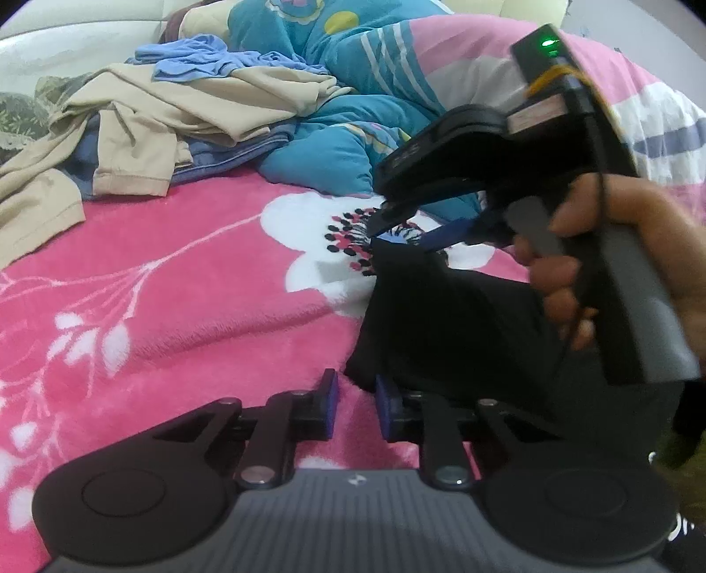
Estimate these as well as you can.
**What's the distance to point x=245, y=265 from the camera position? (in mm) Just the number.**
194

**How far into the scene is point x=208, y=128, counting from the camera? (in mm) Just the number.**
272

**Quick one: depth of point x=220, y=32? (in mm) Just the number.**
448

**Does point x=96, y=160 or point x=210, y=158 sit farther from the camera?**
point x=210, y=158

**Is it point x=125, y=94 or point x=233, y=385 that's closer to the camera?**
point x=233, y=385

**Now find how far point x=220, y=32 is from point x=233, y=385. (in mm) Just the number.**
679

